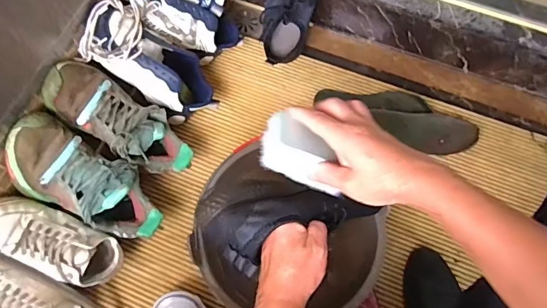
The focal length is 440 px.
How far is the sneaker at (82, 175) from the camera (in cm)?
70.4
